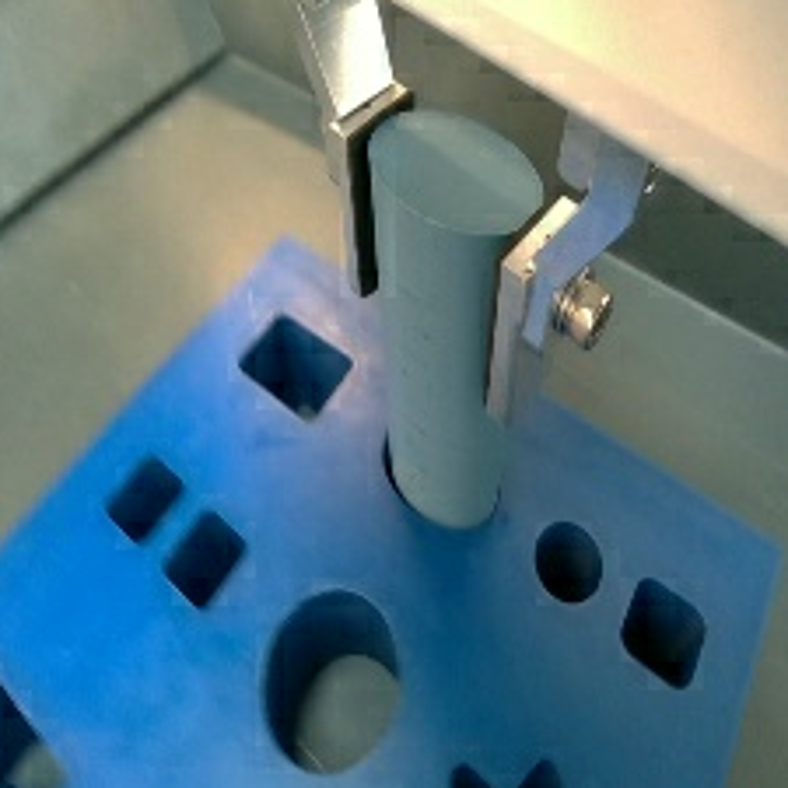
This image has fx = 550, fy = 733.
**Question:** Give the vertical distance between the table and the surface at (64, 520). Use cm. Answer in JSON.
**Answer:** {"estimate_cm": 4.9}

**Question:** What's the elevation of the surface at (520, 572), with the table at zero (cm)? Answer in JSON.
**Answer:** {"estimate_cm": 5.0}

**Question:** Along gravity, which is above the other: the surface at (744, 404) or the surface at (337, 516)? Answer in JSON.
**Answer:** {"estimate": "surface at (337, 516)"}

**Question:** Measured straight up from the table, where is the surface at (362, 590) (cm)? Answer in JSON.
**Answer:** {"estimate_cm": 5.0}

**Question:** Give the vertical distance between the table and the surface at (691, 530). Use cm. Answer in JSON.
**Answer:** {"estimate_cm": 5.0}

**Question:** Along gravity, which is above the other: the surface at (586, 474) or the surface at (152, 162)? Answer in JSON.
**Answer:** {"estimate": "surface at (586, 474)"}

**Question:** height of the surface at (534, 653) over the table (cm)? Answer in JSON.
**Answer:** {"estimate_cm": 5.0}

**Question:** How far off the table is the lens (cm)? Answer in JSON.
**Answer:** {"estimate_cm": 21.9}

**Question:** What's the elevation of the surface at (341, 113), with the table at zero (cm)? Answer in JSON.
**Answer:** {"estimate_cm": 14.9}

